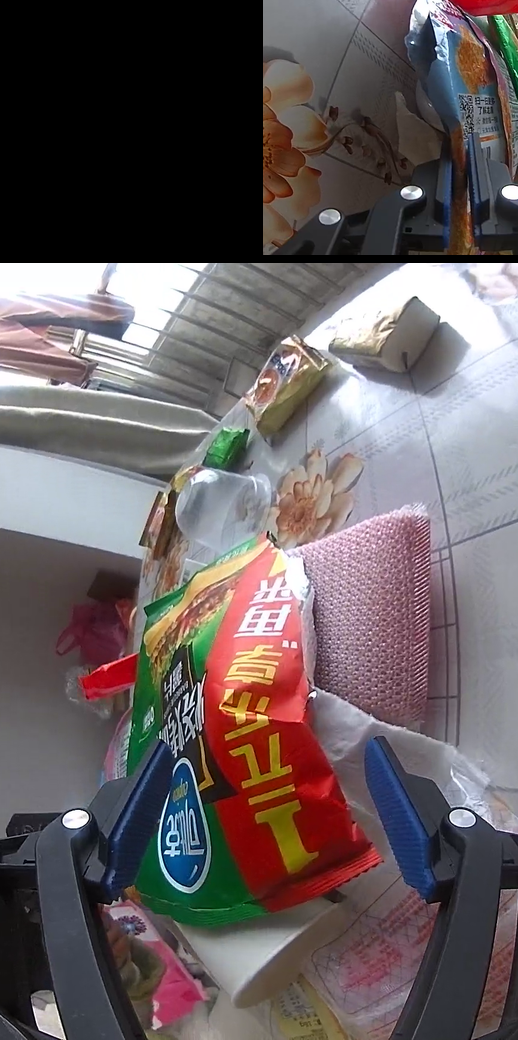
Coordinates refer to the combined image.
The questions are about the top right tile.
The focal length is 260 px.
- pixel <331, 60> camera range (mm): 154
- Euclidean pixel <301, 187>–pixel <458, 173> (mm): 79
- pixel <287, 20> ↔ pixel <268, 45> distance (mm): 20
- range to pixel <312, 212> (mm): 130
